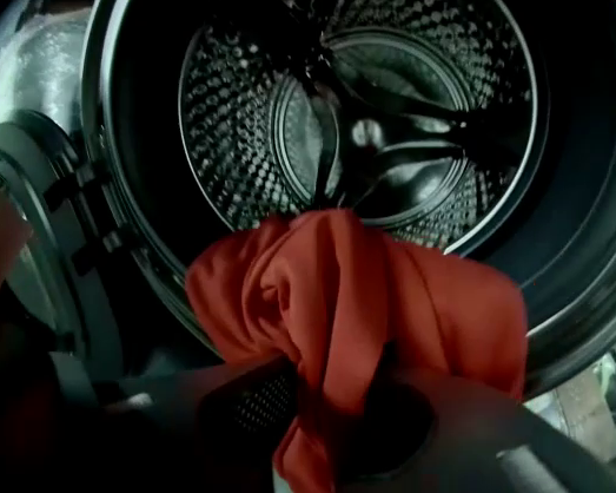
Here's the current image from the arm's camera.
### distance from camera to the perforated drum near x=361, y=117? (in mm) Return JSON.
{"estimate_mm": 387}

